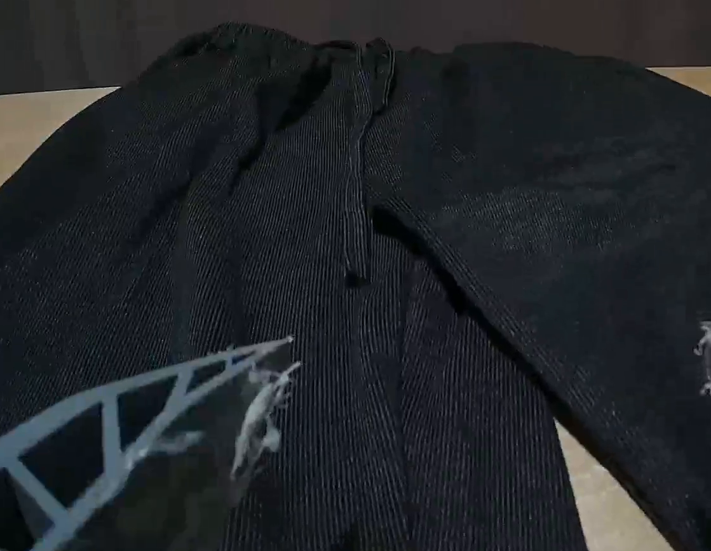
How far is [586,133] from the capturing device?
1.099 feet

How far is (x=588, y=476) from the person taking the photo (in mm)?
170

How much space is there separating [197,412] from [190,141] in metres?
0.256

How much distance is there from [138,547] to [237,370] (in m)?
0.031

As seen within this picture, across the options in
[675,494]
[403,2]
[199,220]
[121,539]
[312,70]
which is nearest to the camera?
[121,539]

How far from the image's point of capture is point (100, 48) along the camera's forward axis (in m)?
1.100

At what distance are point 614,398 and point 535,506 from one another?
4.5cm

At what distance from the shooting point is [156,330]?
236 millimetres

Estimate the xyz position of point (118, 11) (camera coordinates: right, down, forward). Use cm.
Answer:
(-41.8, -44.0, 106.6)

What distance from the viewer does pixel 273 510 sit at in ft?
0.570

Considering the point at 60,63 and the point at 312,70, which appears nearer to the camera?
the point at 312,70

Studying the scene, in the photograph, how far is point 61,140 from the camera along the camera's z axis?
13.58 inches

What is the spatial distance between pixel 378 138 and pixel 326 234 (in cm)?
8.6

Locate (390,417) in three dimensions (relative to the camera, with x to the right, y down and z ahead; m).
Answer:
(0.010, 0.043, 0.194)

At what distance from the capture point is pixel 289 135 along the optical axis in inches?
14.50

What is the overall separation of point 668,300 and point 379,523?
13.4 centimetres

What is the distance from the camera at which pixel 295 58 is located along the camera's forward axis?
410 millimetres

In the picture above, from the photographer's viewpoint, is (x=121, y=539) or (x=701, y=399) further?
(x=701, y=399)

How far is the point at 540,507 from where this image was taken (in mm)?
164

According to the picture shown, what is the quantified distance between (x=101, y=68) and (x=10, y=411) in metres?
1.056

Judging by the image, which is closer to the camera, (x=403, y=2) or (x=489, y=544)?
(x=489, y=544)

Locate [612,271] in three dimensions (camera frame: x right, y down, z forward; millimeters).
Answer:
(99, 1, 233)

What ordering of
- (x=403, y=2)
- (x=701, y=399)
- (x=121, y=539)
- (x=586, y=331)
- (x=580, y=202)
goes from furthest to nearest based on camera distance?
(x=403, y=2)
(x=580, y=202)
(x=586, y=331)
(x=701, y=399)
(x=121, y=539)
